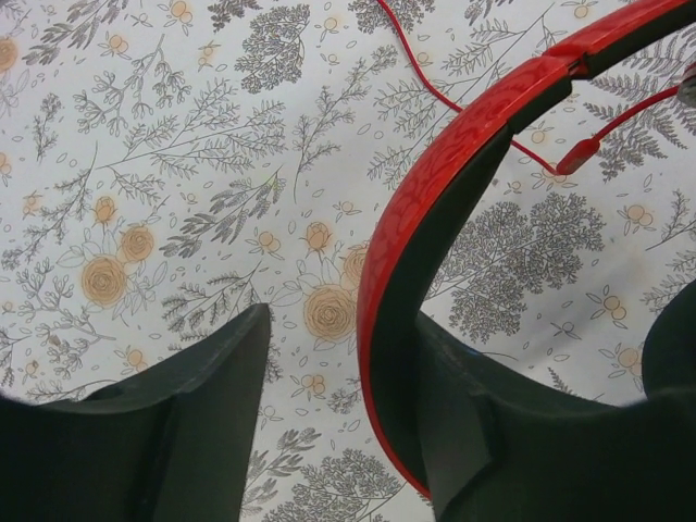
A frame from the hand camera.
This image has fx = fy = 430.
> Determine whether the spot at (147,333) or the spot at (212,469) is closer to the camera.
The spot at (212,469)
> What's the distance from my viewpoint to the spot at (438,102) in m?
Approximately 0.296 meters
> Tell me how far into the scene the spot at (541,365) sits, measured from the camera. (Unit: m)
Approximately 0.282 meters
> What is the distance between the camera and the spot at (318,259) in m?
Approximately 0.307 meters
